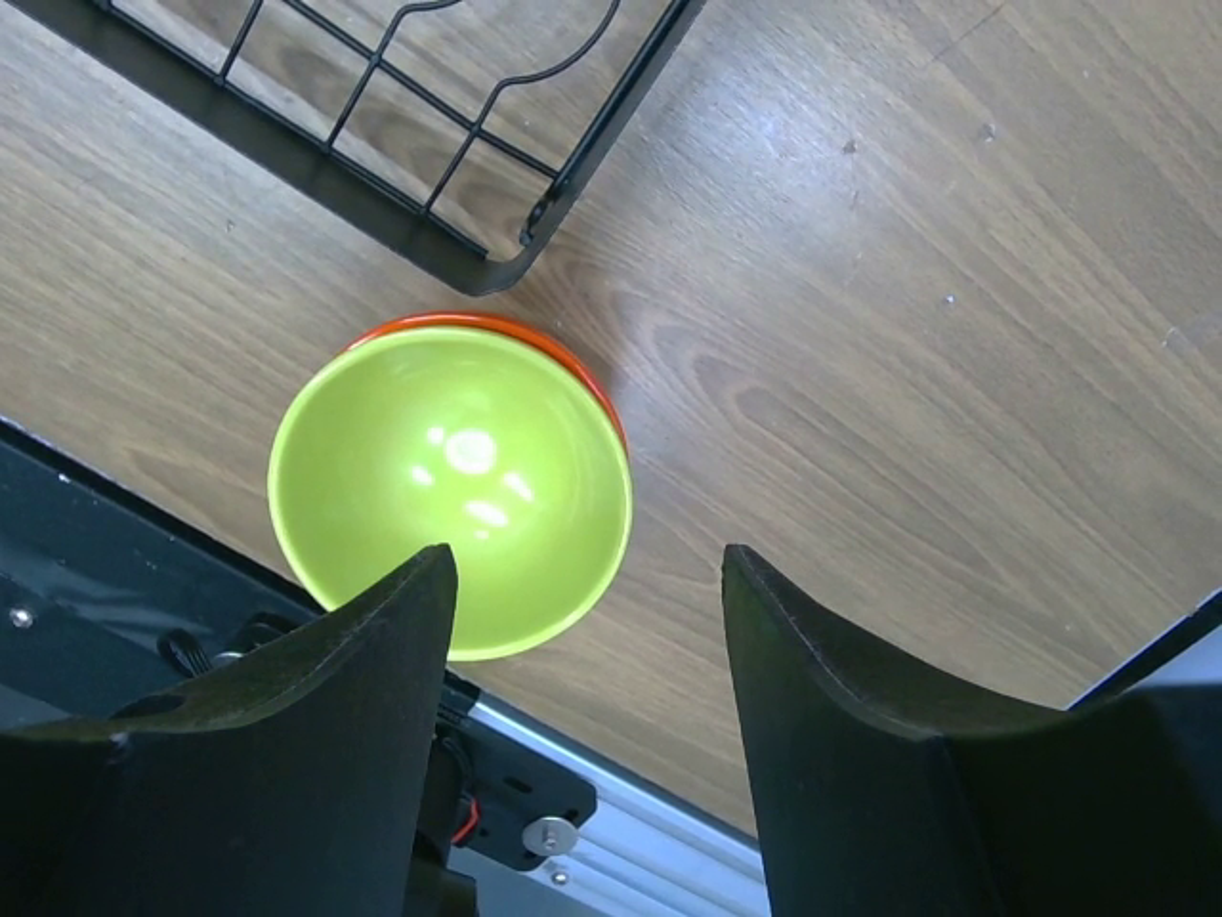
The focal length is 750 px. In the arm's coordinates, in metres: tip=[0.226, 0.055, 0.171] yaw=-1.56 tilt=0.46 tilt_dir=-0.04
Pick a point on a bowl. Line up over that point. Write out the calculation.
Bowl: pixel (447, 434)
Spot straight below the gripper: (588, 417)
Offset right in the picture ≈ -0.050 m
Offset up in the picture ≈ -0.018 m
Picture right, in the arm's axes = (cos(yaw), sin(yaw)) = (cos(-1.56), sin(-1.56)) = (0.011, -1.000)
Picture up, in the arm's axes = (-sin(yaw), cos(yaw)) = (1.000, 0.011)
Move = offset right × picture right + offset up × picture up = -0.050 × (0.011, -1.000) + (-0.018) × (1.000, 0.011) = (-0.019, 0.050) m
Target = tip + move = (0.226, 0.055) + (-0.019, 0.050) = (0.207, 0.105) m
Length of the move = √((-0.019)² + 0.050²) = 0.053 m
Lined up before the move (within 0.02 m)? 0.053 ≥ 0.02, so no
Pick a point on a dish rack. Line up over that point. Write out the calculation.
Dish rack: pixel (298, 153)
Spot straight below the gripper: (588, 417)
Offset right in the picture ≈ -0.086 m
Offset up in the picture ≈ 0.075 m
Picture right, in the arm's axes = (cos(yaw), sin(yaw)) = (cos(-1.56), sin(-1.56)) = (0.011, -1.000)
Picture up, in the arm's axes = (-sin(yaw), cos(yaw)) = (1.000, 0.011)
Move = offset right × picture right + offset up × picture up = -0.086 × (0.011, -1.000) + 0.075 × (1.000, 0.011) = (0.074, 0.087) m
Target = tip + move = (0.226, 0.055) + (0.074, 0.087) = (0.300, 0.142) m
Length of the move = √(0.074² + 0.087²) = 0.114 m
Lined up before the move (within 0.02 m)? 0.114 ≥ 0.02, so no
